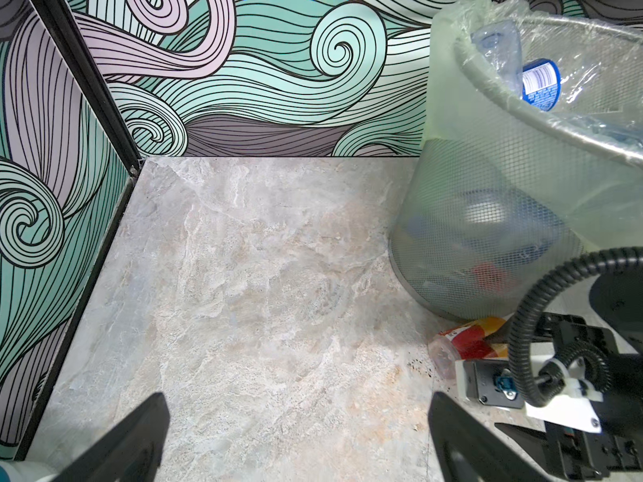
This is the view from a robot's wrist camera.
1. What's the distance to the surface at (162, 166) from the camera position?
The surface at (162, 166) sits about 52.6 cm away.
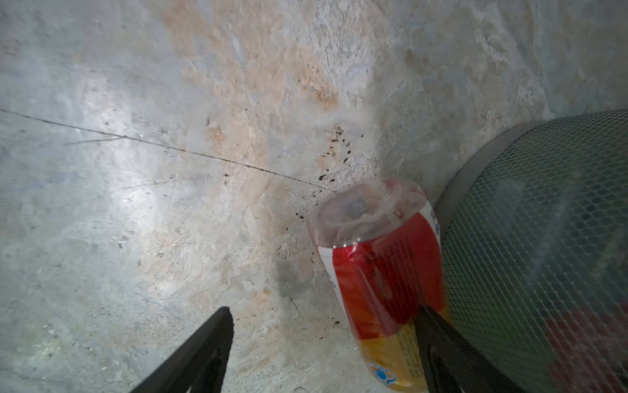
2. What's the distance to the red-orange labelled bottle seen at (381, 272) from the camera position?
The red-orange labelled bottle seen at (381, 272) sits about 8.7 cm away.
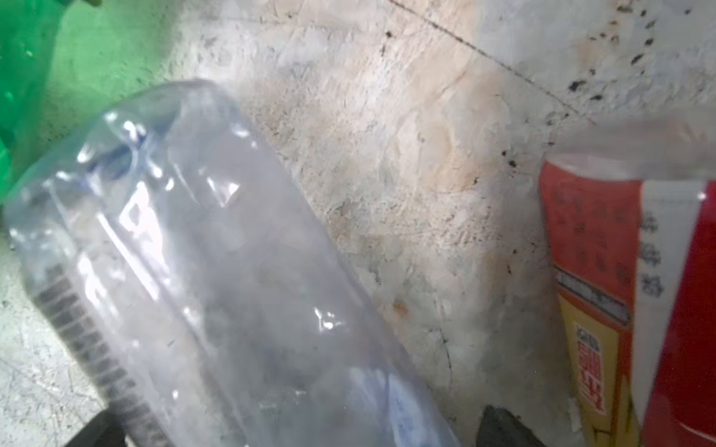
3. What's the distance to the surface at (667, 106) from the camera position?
The surface at (667, 106) sits about 13.2 cm away.
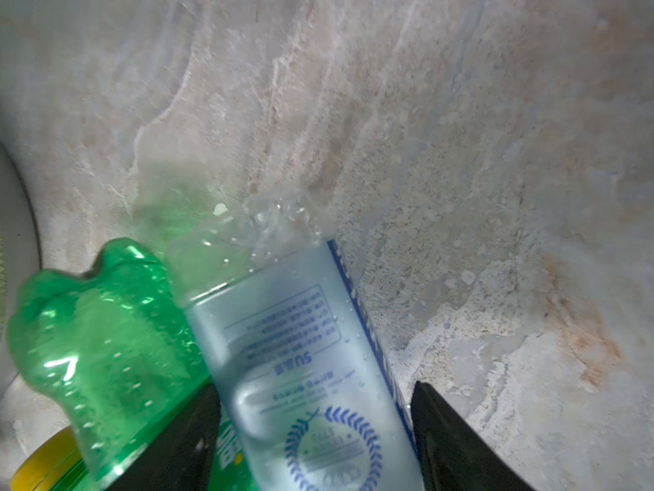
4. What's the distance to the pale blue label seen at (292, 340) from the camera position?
The pale blue label seen at (292, 340) sits about 8.4 cm away.
